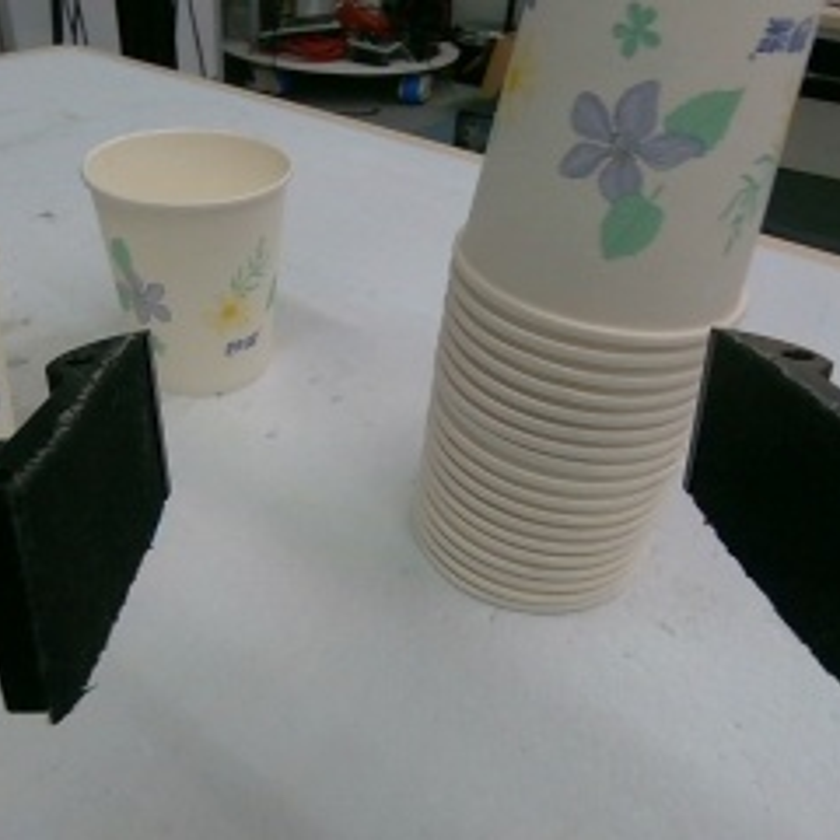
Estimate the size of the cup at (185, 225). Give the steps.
Physical size: about 9.9 cm
Edges: (185, 131), (185, 393)
Size in the image = 393 - 131 = 262 px
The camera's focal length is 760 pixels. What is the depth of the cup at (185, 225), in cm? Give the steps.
Distance = focal length * physical size / size in the image = 760 * 9.9 / 262 = 28.7 cm
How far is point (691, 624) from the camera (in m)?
0.218
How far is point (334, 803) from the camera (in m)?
0.172
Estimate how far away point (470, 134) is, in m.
1.650
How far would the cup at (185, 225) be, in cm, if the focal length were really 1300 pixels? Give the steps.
Distance = focal length * physical size / size in the image = 1300 * 9.9 / 262 = 49.1 cm
